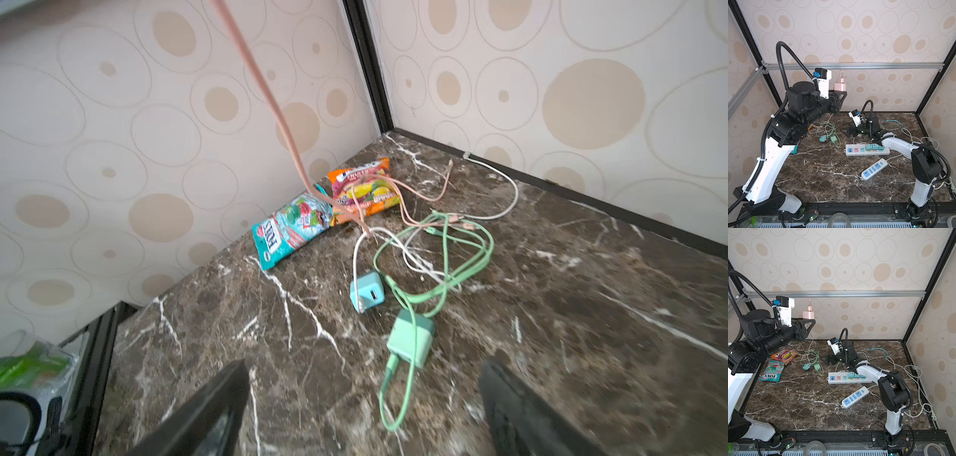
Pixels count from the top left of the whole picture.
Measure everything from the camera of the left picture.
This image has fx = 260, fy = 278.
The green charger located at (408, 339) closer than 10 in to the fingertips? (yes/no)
yes
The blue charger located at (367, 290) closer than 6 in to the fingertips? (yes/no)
no
